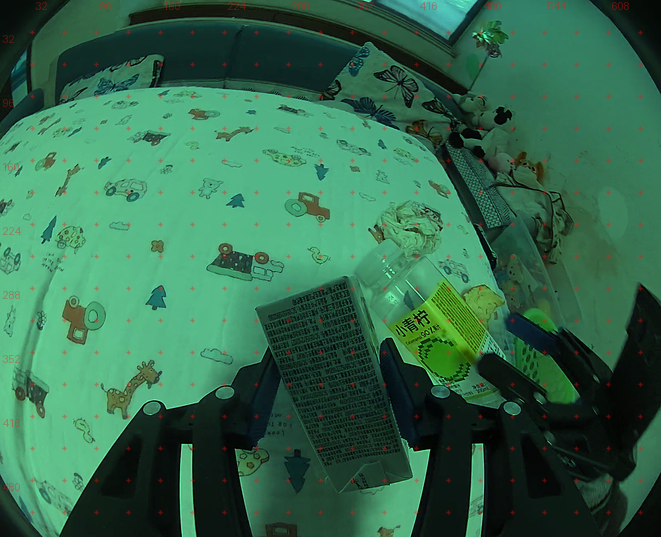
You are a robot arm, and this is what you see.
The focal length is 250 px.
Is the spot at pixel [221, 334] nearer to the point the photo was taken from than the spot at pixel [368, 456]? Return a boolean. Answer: False
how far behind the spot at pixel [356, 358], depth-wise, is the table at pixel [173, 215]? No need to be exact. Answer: Compared with the spot at pixel [356, 358], the table at pixel [173, 215] is farther from the lens by 9 cm.
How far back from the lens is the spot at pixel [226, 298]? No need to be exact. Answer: Looking through the camera, the spot at pixel [226, 298] is about 17 cm away.
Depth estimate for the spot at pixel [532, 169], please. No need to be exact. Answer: The range from the camera to the spot at pixel [532, 169] is 77 cm.
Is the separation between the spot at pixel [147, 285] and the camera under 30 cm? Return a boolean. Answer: True
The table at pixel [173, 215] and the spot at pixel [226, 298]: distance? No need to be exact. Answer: The real-world distance between the table at pixel [173, 215] and the spot at pixel [226, 298] is approximately 9 cm.
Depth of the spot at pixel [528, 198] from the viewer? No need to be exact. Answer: The distance from the camera to the spot at pixel [528, 198] is 77 cm.
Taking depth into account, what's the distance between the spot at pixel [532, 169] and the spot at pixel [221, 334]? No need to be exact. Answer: The real-world distance between the spot at pixel [532, 169] and the spot at pixel [221, 334] is approximately 126 cm.
